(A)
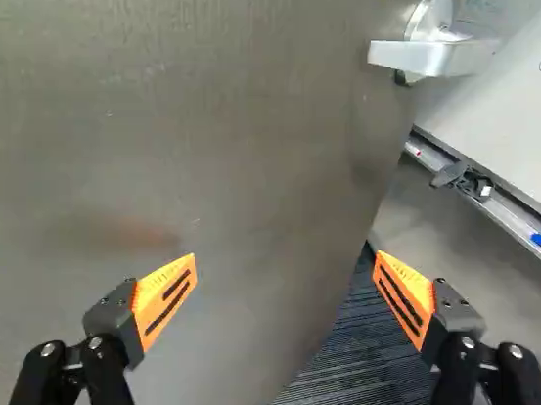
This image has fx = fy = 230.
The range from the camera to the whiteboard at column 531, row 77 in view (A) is 47.9cm.
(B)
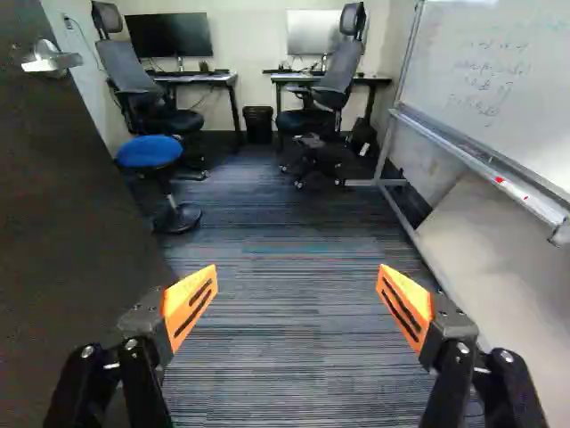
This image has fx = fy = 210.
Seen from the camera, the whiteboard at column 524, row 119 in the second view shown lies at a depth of 64.8cm.
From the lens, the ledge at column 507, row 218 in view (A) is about 51.6cm away.
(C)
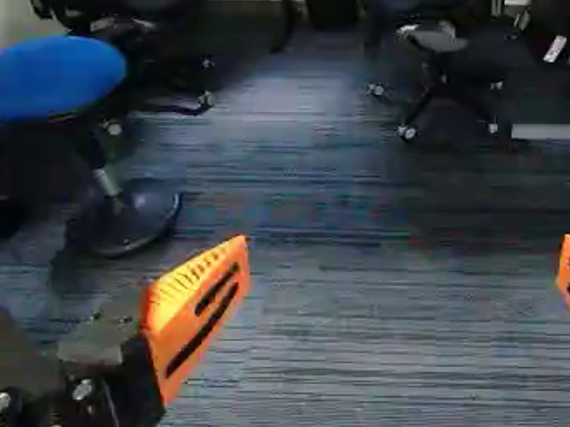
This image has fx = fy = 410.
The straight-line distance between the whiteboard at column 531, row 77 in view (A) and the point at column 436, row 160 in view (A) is 28.6cm.
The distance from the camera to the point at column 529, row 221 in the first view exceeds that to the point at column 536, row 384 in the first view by 40.9cm.
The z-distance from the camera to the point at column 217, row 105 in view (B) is 270.3cm.
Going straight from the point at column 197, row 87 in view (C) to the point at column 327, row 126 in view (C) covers 72.3cm.
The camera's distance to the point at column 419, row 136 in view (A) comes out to 82.9cm.
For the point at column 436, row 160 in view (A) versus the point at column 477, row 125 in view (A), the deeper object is the point at column 436, row 160 in view (A).
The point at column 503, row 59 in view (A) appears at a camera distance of 53.6cm.
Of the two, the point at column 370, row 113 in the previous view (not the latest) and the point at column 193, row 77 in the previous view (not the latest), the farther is the point at column 370, row 113 in the previous view (not the latest).
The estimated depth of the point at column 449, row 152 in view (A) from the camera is 69.6cm.
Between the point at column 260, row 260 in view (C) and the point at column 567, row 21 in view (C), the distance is 184.2cm.
